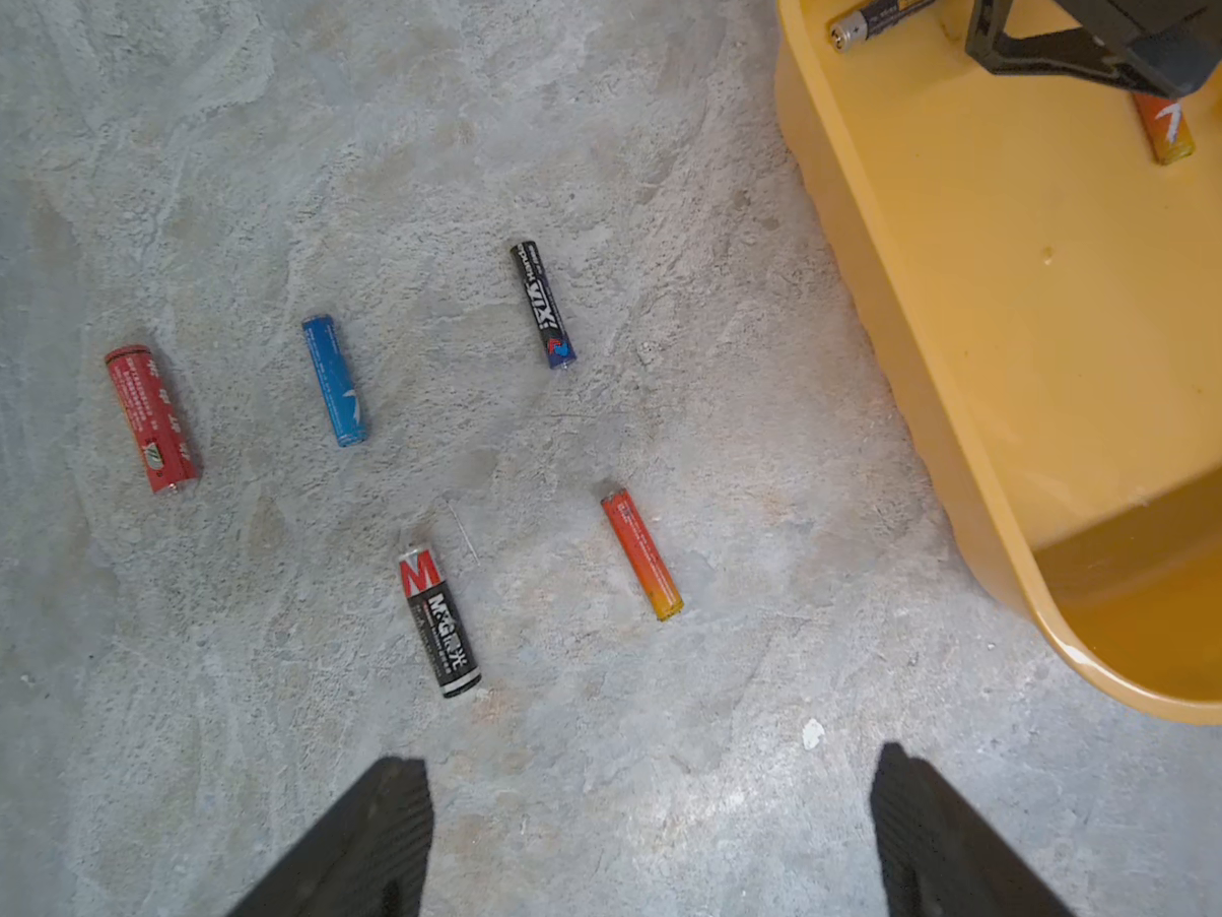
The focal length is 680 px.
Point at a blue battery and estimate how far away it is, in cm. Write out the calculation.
Position in the image: (333, 376)
Edges: (316, 317), (354, 442)
Size in the image = sqrt((354 - 316)**2 + (442 - 317)**2) = 131 px
True size ~ 4.2 cm
Depth = focal length * true size / size in the image = 680 * 4.2 / 131 = 21.8 cm
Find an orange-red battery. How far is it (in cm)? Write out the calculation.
Position in the image: (130, 363)
Edges: (125, 346), (177, 486)
Size in the image = sqrt((177 - 125)**2 + (486 - 346)**2) = 149 px
True size ~ 4.7 cm
Depth = focal length * true size / size in the image = 680 * 4.7 / 149 = 21.4 cm
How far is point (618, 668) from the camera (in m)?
0.231
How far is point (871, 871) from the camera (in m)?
0.226
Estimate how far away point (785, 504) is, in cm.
23.5
